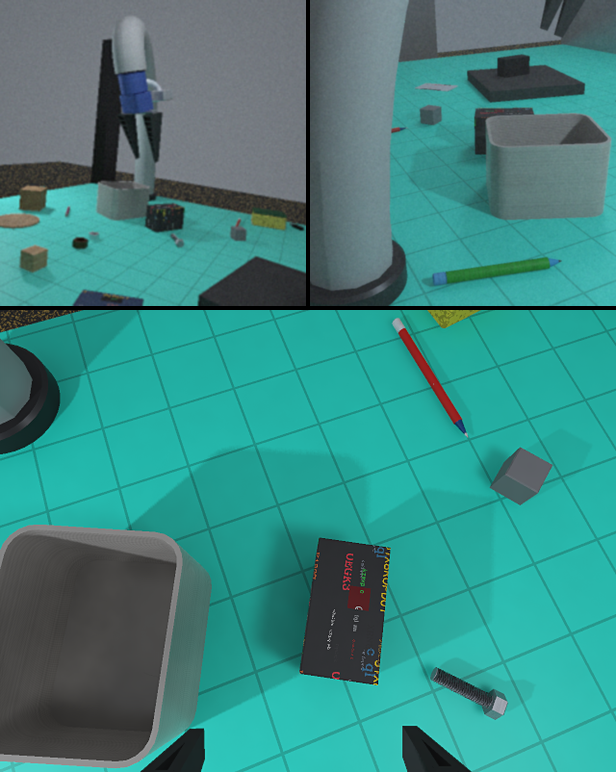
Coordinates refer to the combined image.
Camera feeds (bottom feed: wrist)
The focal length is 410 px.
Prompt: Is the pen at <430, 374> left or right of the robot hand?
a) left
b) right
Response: b)

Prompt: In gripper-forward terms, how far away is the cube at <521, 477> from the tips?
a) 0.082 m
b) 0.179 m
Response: b)

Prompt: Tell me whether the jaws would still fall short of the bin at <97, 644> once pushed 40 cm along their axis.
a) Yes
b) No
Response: b)

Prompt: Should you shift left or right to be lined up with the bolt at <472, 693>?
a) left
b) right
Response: b)

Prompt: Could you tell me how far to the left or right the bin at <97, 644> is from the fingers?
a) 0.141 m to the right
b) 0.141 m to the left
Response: b)

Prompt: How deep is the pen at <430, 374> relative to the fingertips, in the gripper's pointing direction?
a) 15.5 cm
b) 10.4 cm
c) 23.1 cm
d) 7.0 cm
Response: c)

